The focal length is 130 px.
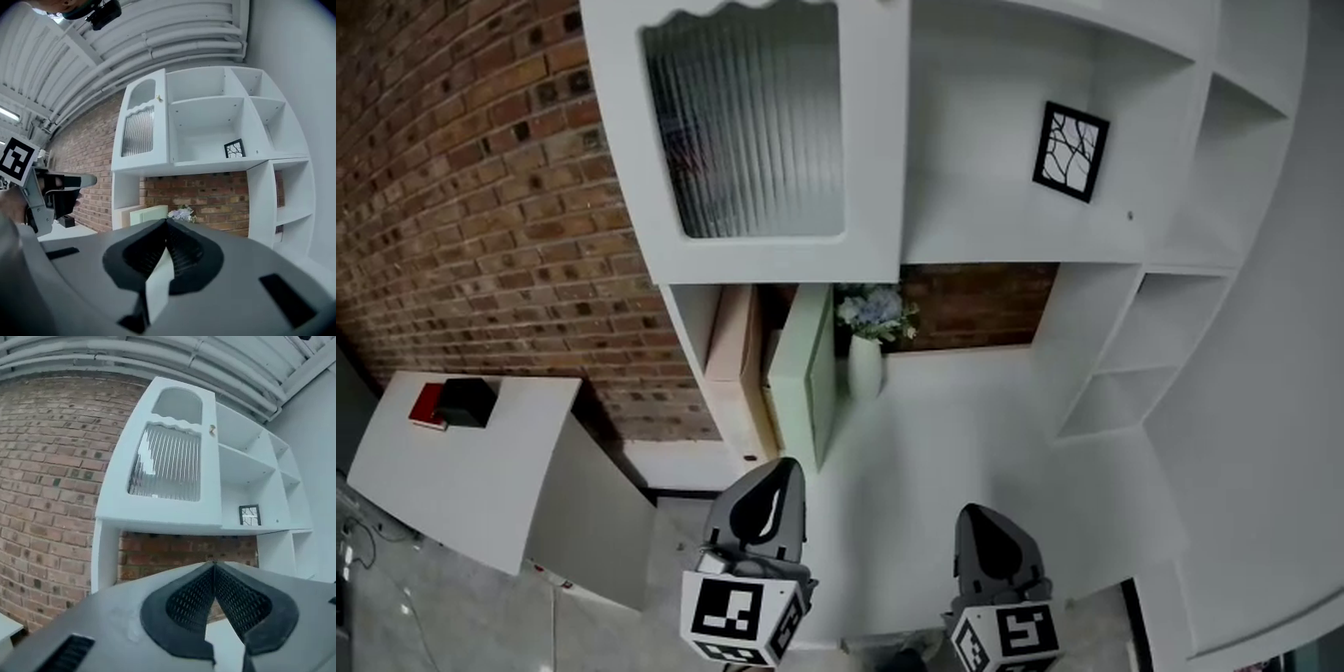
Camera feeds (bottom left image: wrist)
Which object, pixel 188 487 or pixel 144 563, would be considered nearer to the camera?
pixel 188 487

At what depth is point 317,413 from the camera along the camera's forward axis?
49.3 centimetres

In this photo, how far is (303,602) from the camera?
26mm

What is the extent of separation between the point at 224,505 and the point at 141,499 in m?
0.487

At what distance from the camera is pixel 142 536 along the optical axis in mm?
585

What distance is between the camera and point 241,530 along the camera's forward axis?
380 millimetres

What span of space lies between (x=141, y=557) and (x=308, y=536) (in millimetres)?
909

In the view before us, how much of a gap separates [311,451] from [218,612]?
56.93 inches

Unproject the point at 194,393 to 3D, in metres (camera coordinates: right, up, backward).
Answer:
(0.083, 0.485, -0.454)

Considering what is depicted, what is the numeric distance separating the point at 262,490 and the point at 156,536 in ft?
1.979

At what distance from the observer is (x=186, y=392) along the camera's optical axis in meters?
0.463

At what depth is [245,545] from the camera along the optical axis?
650 millimetres

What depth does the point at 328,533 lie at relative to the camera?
0.463 m

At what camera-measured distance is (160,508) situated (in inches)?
11.72

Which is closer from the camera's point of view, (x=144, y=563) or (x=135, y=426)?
(x=135, y=426)

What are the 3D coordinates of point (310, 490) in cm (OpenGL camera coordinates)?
(115.1, 10.5, -63.3)

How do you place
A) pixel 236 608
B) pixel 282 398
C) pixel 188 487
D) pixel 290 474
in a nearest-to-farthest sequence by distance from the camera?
pixel 236 608
pixel 188 487
pixel 290 474
pixel 282 398

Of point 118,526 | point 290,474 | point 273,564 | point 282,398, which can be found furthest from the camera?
point 282,398

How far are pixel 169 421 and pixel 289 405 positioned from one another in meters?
1.637

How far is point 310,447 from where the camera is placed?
0.626 metres

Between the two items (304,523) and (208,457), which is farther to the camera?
(304,523)

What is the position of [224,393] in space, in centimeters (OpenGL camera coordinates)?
(46.0, 107.3, -91.3)

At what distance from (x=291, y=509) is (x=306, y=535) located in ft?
0.641
